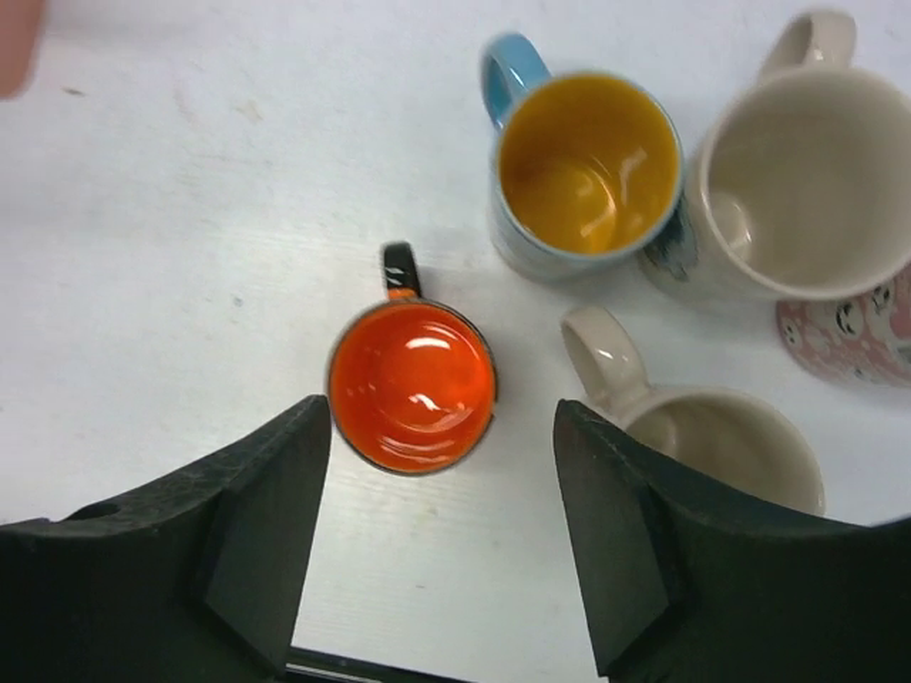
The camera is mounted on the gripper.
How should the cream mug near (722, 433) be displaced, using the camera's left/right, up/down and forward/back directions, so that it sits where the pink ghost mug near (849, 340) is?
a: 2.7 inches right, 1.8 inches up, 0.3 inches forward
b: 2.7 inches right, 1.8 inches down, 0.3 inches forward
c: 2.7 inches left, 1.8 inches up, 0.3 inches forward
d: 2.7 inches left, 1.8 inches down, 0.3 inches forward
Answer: a
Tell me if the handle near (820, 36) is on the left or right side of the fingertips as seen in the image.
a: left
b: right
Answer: b
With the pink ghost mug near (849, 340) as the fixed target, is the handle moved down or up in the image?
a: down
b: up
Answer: a
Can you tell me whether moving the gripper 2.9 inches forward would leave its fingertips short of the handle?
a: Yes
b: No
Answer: a
